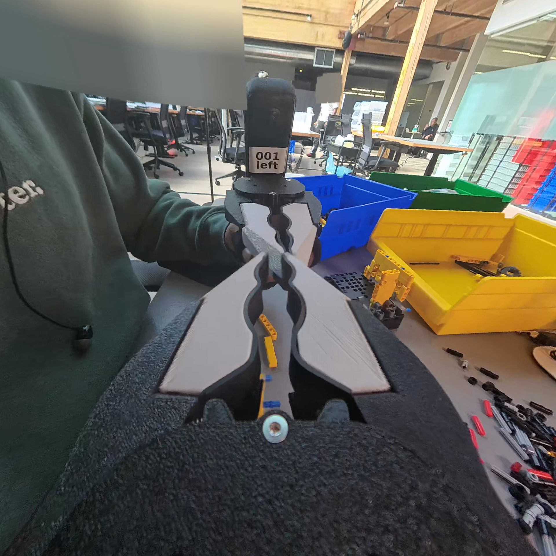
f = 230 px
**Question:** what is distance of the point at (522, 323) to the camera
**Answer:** Close to 31 cm.

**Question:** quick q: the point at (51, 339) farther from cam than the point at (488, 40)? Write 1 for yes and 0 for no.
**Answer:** 0

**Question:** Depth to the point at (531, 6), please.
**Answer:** About 332 cm.

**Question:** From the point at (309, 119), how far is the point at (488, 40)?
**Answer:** It's about 445 cm.

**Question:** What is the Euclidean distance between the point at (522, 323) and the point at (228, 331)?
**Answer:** Straight line: 41 cm.

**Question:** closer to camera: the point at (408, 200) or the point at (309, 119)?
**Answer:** Should be the point at (408, 200).

